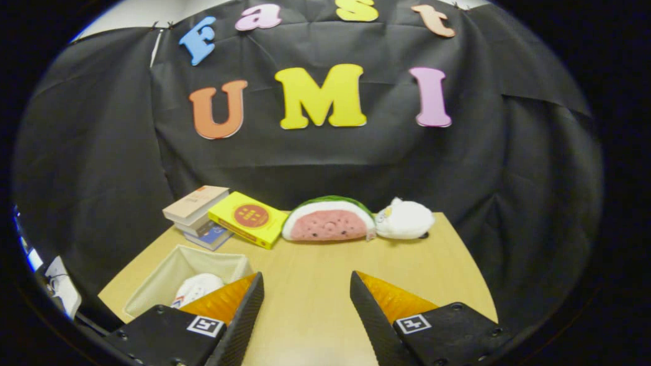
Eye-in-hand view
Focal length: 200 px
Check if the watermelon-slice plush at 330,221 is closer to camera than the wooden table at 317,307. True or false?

false

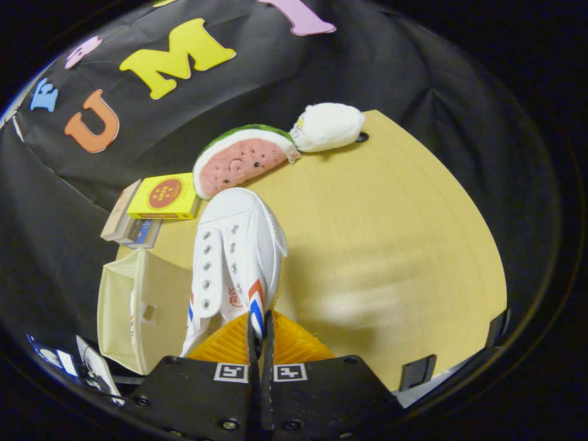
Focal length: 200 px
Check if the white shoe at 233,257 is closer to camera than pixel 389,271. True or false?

true

